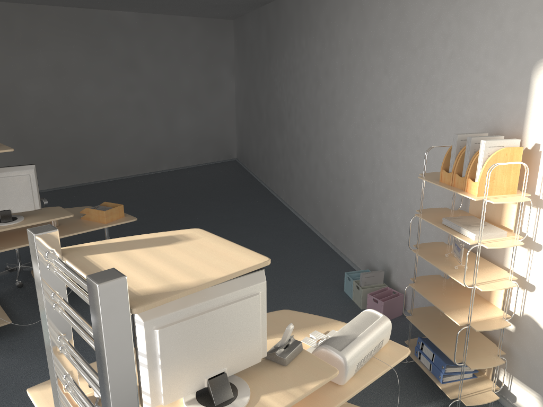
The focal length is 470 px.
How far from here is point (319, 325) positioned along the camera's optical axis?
2493mm

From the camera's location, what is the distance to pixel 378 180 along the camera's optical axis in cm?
436

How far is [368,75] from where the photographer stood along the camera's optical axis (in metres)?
4.38

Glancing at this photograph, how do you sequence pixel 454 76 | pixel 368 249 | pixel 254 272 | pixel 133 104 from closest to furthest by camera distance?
1. pixel 254 272
2. pixel 454 76
3. pixel 368 249
4. pixel 133 104

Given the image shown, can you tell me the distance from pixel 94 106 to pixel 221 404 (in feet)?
25.2

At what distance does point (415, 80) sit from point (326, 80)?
5.99 ft

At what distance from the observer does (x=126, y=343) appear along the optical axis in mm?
1179

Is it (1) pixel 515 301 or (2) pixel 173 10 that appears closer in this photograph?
(1) pixel 515 301

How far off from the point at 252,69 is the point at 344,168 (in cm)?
430

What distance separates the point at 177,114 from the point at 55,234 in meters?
8.34

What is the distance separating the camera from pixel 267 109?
25.9 feet

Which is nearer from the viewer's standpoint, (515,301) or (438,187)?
(515,301)

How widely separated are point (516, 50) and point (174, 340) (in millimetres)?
2433

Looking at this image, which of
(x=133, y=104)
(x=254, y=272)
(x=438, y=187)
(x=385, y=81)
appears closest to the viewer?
(x=254, y=272)

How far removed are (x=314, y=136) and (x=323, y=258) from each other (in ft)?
5.17

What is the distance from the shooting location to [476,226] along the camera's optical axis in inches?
107

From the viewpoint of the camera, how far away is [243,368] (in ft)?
5.85

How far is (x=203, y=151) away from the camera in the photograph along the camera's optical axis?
33.2 ft

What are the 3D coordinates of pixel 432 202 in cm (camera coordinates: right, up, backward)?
(122, 1, -356)

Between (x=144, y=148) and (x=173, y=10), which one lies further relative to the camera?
(x=144, y=148)

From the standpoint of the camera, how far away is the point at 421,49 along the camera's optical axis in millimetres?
3547

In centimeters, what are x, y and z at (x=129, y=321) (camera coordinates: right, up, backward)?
(-35, -29, -117)

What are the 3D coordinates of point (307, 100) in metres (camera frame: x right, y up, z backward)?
(0.46, 1.32, -6.01)
